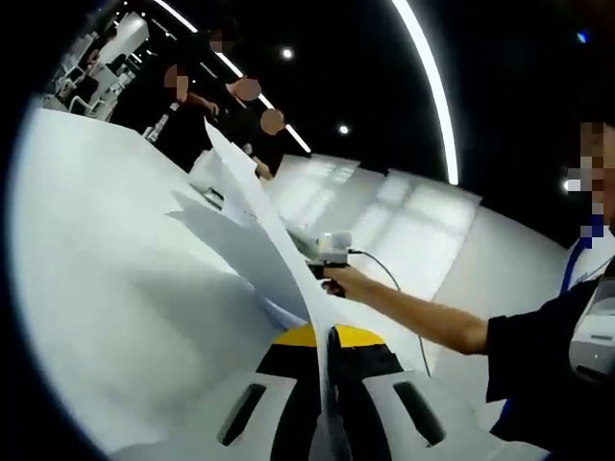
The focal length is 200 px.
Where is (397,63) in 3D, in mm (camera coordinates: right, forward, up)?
(833, 1643, 1934)

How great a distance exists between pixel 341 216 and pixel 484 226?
2.293 metres

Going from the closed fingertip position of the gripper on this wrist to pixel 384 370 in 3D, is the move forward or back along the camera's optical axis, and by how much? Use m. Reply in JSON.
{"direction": "back", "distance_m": 0.059}

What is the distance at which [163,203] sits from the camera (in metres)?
0.275

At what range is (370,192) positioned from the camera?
340.5cm

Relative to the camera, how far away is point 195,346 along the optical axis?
3.92 inches

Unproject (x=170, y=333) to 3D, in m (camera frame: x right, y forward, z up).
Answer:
(-0.100, 0.090, -0.066)

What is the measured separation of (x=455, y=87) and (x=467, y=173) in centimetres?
129.0

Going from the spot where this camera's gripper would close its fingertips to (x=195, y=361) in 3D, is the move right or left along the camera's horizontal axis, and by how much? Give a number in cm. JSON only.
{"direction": "left", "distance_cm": 7.7}

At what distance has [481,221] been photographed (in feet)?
6.991

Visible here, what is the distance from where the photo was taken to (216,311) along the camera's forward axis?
6.21 inches

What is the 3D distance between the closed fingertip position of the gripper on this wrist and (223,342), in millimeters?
83

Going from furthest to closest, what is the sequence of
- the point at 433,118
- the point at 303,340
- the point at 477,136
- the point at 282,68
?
the point at 282,68
the point at 433,118
the point at 477,136
the point at 303,340

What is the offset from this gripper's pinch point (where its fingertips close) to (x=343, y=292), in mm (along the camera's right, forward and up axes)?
(44, 316, -86)

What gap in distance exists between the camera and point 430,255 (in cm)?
235.4

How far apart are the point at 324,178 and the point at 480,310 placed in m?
3.700

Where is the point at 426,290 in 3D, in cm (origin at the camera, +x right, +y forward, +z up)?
(122.5, 218.7, -71.6)

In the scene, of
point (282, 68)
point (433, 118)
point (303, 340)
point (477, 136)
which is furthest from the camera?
point (282, 68)

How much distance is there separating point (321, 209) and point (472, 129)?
286.6 cm

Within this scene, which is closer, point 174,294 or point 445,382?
point 174,294

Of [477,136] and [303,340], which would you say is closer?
[303,340]

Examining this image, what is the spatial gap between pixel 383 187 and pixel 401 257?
1312 mm

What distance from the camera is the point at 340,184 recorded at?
3865 millimetres

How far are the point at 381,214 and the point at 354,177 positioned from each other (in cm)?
111.7

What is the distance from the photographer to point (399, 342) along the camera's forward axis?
598 mm

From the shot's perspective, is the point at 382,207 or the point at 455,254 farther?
the point at 382,207

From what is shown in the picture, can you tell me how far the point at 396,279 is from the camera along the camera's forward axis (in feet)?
8.098
